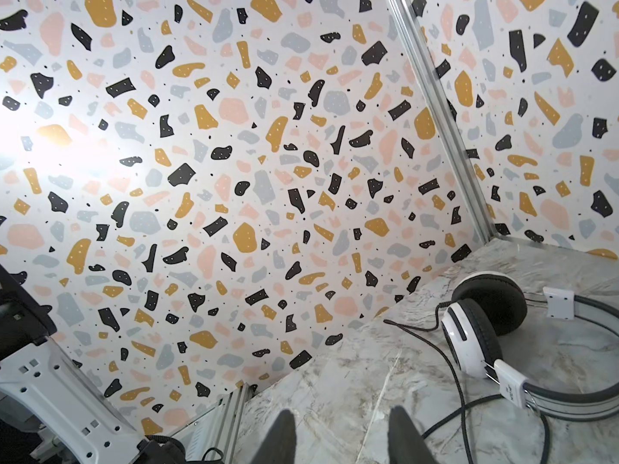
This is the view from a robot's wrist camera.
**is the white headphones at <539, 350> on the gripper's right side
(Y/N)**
Y

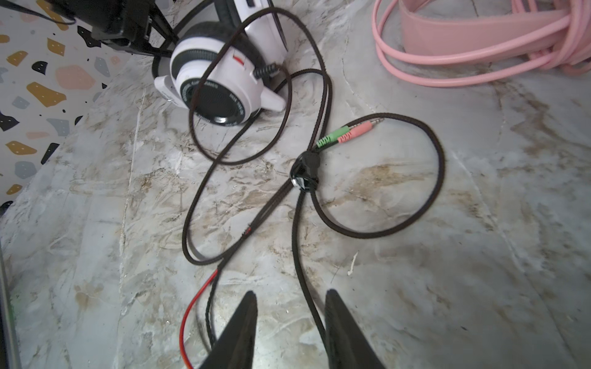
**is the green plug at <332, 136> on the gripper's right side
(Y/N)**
Y

